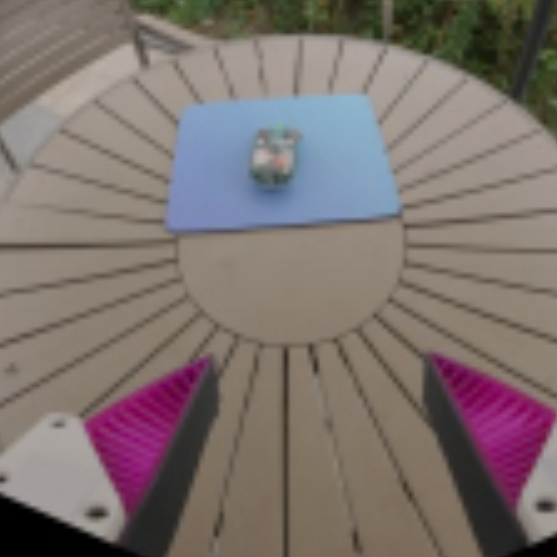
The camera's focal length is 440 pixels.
What's the depth of point 261,101 in this frame in cm? Reply in plain English.
56.8 centimetres, roughly.
Point 106,141 and point 231,340: which one is nearer to the camera? Reply in plain English.
Looks like point 231,340.
Give the 3D distance separating point 261,101 and point 106,141. Answer in cm. Reply in plain English.
It comes to 22.5 centimetres.
I'd like the distance from the camera to point 315,450. Answer in cm. Reply in plain English.
Roughly 35.9 centimetres from the viewpoint.
Estimate the camera's range to point 101,131. Answer in cm. Reply in plain English.
Estimated at 56.0 centimetres.
